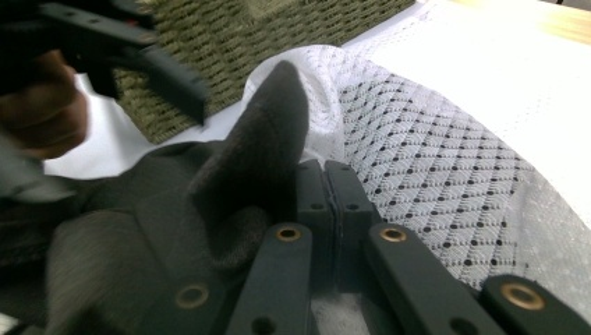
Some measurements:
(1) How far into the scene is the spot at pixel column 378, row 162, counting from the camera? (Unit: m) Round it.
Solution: about 0.15 metres
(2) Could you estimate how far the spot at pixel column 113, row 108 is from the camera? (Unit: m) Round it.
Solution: about 0.37 metres
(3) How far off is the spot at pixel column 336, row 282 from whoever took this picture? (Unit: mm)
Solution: about 83 millimetres
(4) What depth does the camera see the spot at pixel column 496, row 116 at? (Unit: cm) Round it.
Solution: about 25 centimetres
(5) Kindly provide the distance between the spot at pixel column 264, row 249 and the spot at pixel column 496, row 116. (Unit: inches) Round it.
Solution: about 10 inches
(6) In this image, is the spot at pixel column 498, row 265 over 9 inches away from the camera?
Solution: no
